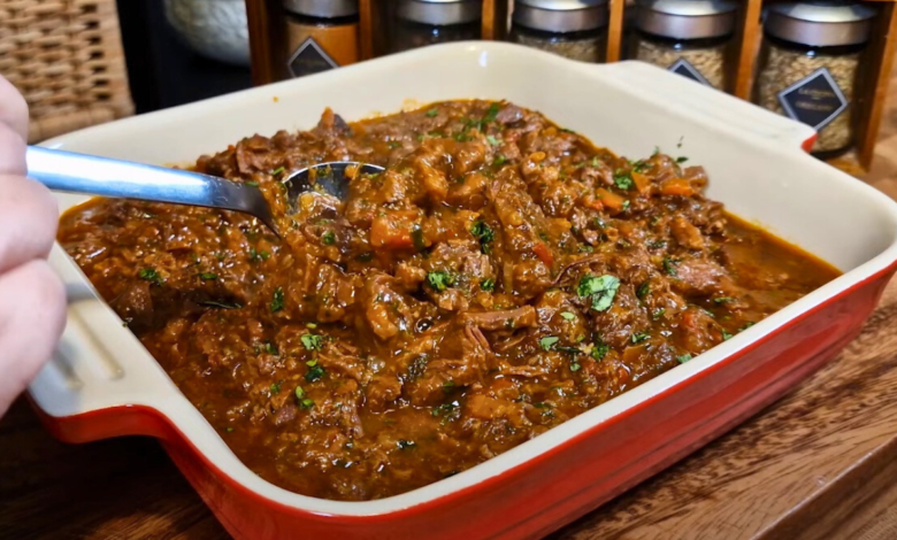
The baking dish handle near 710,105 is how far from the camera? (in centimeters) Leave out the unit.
70.5
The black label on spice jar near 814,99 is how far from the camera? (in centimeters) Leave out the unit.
75.6
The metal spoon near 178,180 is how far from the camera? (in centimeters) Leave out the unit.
56.3
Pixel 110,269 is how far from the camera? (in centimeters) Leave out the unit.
62.4
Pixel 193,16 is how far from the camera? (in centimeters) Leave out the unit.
84.6
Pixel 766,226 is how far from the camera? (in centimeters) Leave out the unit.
67.9
